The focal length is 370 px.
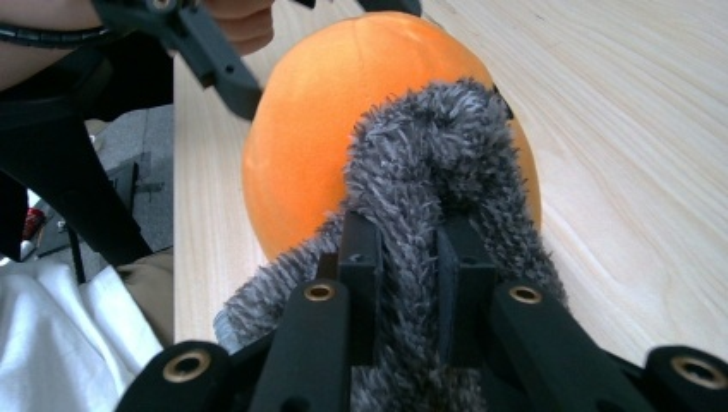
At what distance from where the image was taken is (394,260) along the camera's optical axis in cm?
8.4

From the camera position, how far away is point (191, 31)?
13.1cm

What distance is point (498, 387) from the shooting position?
0.220ft

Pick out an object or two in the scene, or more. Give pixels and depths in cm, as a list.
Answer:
- grey fuzzy cloth (430,172): 9.0 cm
- ball (344,103): 11.5 cm

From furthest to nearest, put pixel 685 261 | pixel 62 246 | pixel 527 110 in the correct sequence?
pixel 62 246
pixel 527 110
pixel 685 261

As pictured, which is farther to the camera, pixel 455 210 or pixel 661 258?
pixel 661 258

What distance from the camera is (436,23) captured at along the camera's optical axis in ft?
1.196

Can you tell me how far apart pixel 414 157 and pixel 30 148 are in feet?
1.409

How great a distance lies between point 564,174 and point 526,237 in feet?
0.528

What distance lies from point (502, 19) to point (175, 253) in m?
0.341

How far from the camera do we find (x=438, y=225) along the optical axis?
3.42 inches

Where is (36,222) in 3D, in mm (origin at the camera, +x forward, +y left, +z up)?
(1257, 1109, -56)

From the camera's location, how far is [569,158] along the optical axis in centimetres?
23.7

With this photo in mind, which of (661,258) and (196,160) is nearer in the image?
(661,258)

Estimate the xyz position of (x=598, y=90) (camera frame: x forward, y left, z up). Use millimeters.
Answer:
(269, -170, 84)

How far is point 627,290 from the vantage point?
182 millimetres

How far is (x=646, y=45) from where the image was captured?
28.9 centimetres

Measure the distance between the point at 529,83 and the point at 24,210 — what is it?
1336 millimetres
